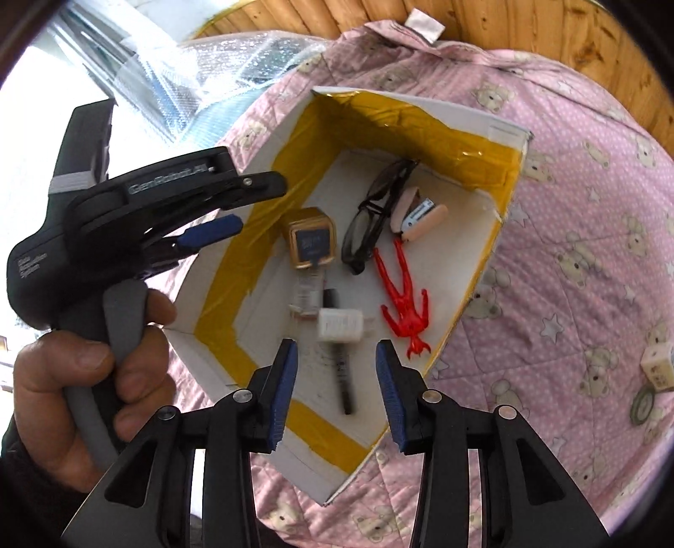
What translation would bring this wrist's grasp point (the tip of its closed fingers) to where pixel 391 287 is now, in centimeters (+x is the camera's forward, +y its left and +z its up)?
(12.3, -5.6, 2.8)

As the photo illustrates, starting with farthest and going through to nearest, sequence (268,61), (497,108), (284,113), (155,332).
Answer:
(268,61), (284,113), (497,108), (155,332)

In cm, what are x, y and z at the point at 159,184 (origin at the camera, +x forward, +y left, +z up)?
(8.0, 6.9, 3.7)

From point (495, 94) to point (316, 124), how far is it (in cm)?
26.7

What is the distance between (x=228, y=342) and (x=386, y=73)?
474mm

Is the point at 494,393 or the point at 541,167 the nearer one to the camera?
the point at 494,393

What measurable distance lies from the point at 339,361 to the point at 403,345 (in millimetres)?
67

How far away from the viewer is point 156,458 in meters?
0.045

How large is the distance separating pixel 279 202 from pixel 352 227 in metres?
0.087

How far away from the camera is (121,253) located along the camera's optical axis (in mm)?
108

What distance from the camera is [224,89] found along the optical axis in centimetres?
54.4

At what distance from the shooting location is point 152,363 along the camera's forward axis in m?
0.101

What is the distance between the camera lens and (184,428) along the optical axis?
0.064m

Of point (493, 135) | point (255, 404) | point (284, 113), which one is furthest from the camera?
point (284, 113)

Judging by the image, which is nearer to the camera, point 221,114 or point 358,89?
point 358,89

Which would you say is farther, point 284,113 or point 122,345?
point 284,113

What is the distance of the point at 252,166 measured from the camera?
0.228m

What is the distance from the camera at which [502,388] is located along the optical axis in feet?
0.638

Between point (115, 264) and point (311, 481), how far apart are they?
179 millimetres

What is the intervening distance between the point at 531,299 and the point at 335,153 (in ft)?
0.951

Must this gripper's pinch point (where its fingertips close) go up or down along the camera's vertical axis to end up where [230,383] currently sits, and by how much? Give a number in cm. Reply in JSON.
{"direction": "down", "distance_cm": 5.6}

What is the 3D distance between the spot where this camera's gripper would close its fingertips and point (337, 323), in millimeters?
126

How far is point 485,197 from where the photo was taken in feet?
0.783

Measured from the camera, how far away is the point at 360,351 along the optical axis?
10.17 inches

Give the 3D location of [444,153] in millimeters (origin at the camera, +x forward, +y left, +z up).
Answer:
(224, -112, 127)

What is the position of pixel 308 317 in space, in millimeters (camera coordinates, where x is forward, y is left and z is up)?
(283, 27, -42)

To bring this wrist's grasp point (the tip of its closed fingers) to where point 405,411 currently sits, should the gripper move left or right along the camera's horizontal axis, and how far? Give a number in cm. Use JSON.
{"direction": "right", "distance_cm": 2.2}
